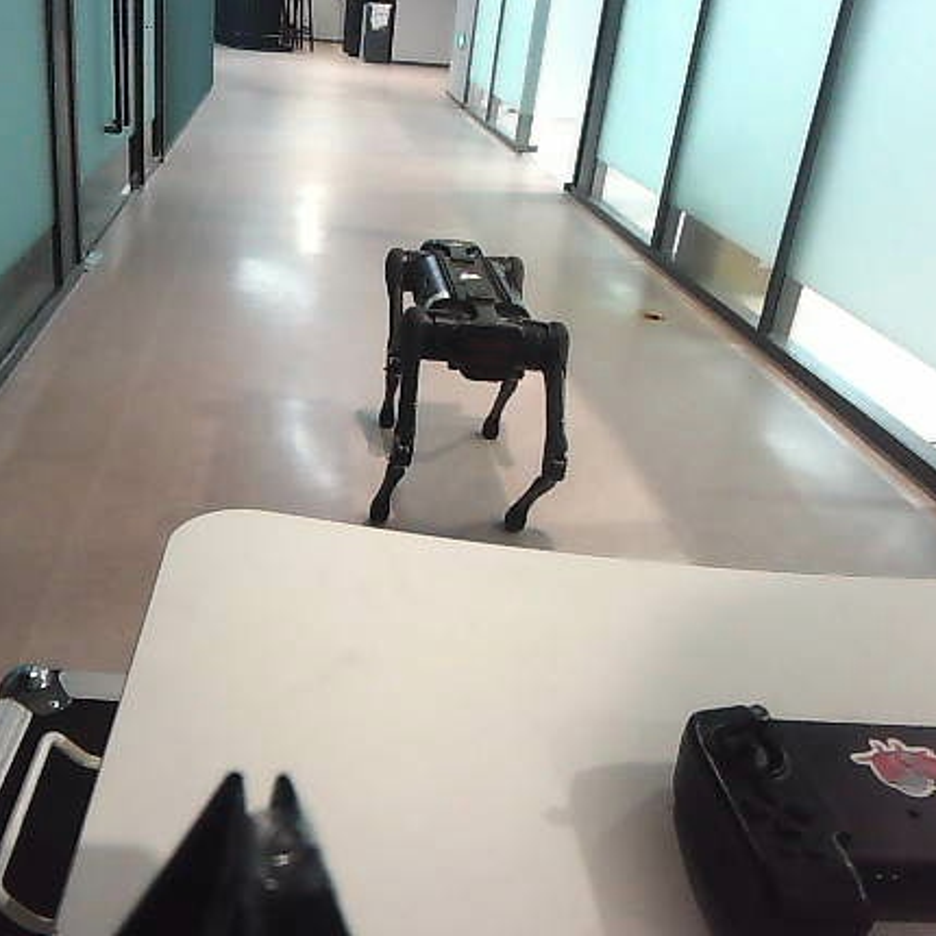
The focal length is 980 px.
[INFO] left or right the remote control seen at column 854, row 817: right
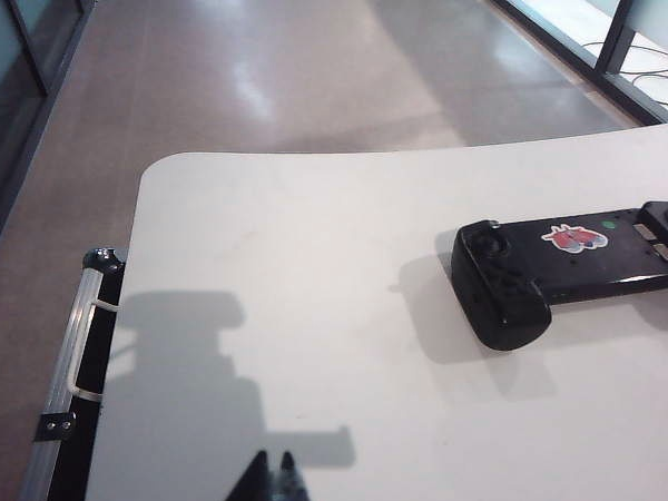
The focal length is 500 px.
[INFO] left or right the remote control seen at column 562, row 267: right
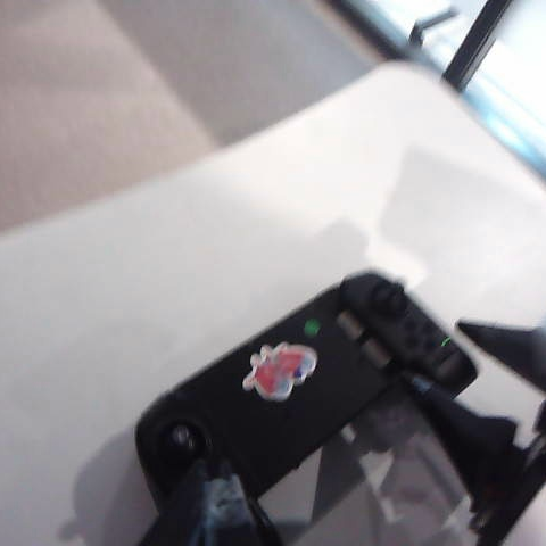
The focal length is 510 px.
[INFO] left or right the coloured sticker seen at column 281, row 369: right
